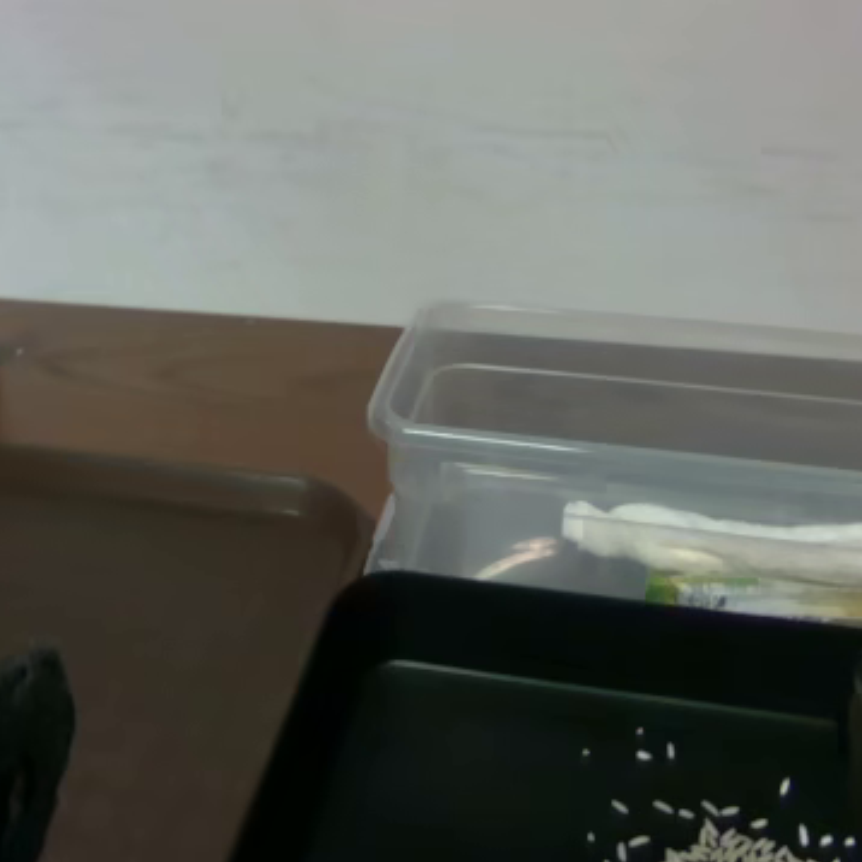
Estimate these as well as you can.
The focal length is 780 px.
Q: The gripper needs to line up with the black tray seen at (477, 677); what side-to-side move does that take in mm?
A: 12 right
Q: What is the distance between the camera and the black tray seen at (477, 677) in mm?
A: 316
